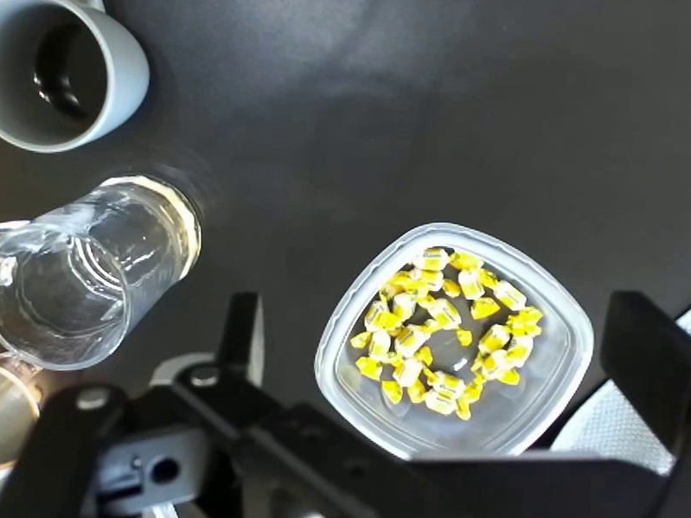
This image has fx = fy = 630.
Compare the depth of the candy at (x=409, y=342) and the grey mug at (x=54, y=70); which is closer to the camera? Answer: Looks like the grey mug.
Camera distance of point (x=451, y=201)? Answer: Approximately 47.7 cm.
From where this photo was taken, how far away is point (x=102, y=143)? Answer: 46.8 cm from the camera.
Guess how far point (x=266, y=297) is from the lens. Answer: The camera is 50.0 cm from point (x=266, y=297).
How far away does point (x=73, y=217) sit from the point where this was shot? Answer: About 35.8 cm from the camera.
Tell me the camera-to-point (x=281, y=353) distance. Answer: About 51.4 cm.
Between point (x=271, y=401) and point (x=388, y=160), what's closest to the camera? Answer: Point (x=271, y=401) sits closer.
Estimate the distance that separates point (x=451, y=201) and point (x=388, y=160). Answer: My estimate is 5.7 cm.
